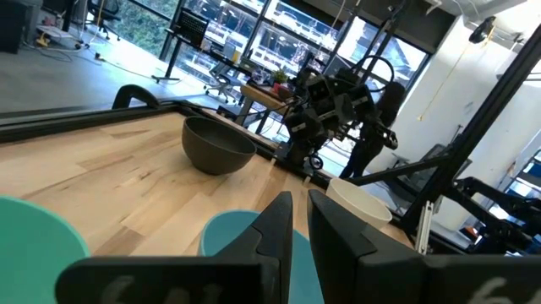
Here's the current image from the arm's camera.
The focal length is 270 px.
Input: Does the gripper move toward the black bowl at (218, 148) when it travels right? (yes/no)
Output: No
Input: Relative to where the black bowl at (218, 148) is in the frame, is the teal bowl at (228, 224) up or down?
Output: down
Input: If the black bowl at (218, 148) stays put, does the teal bowl at (228, 224) need a nudge closer to the camera or farther from the camera to meet it?
Output: farther
Input: Does the teal bowl at (228, 224) sit right of your fingertips? (yes/no)
Output: No
